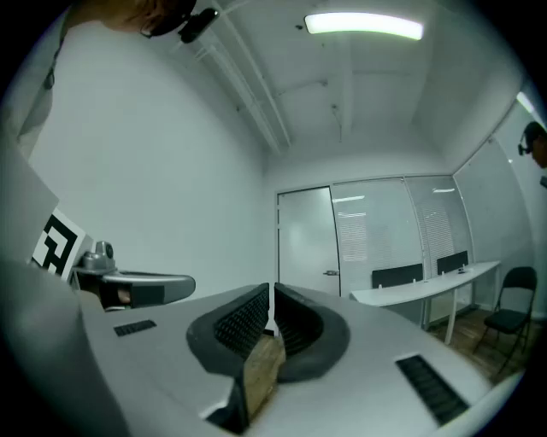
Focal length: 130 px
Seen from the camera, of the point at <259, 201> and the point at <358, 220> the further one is the point at <259, 201>.
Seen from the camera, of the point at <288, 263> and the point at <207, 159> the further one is the point at <288, 263>.
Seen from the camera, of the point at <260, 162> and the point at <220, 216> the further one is the point at <260, 162>.
